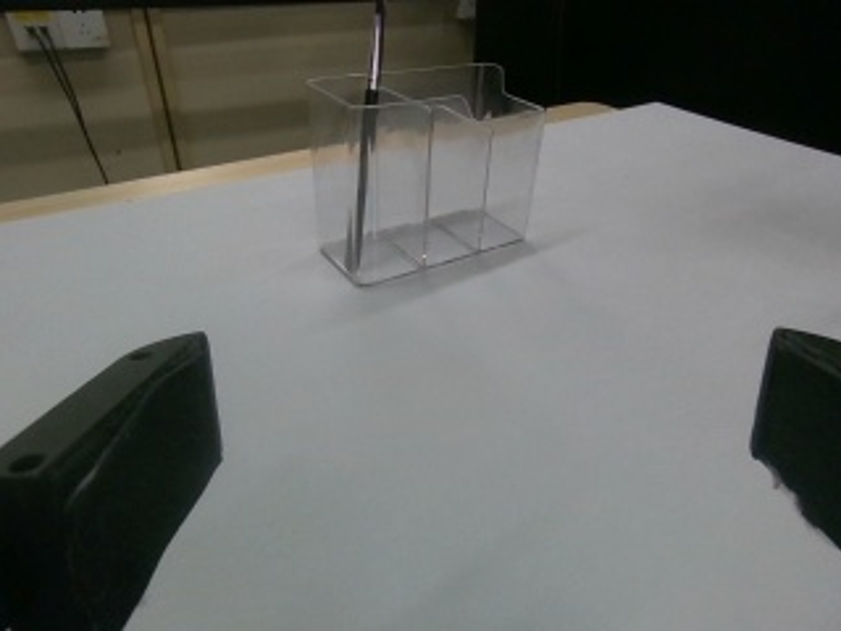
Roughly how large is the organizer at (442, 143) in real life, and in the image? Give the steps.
Physical size ≈ 12.9 cm
Edge pixels: (316, 184), (534, 164)
Size in the image = √((534 − 316)² + (184 − 164)²) = 219 px
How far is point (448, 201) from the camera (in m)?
0.322
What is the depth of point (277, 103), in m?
1.565
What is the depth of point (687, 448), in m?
0.234
